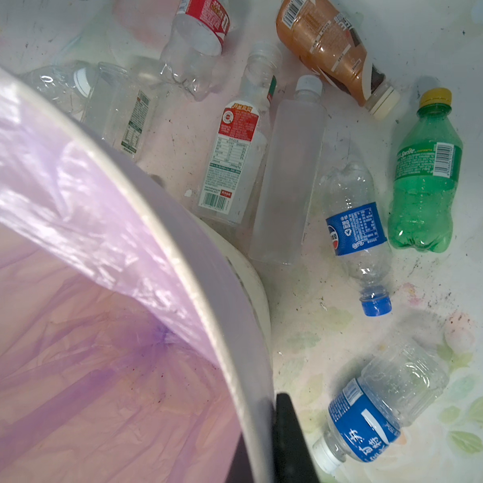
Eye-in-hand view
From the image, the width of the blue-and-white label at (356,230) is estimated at 5.2 centimeters.
